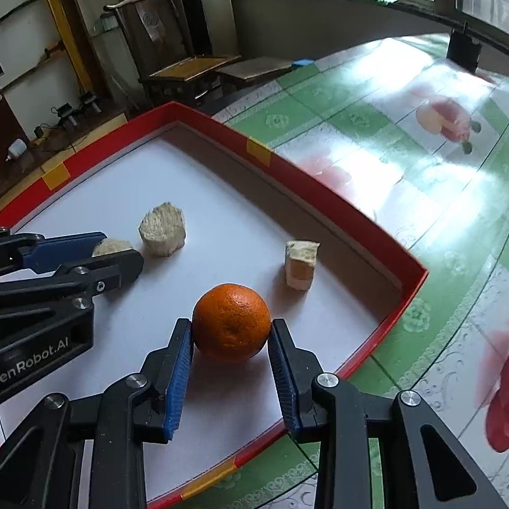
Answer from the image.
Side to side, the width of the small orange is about 3 centimeters.
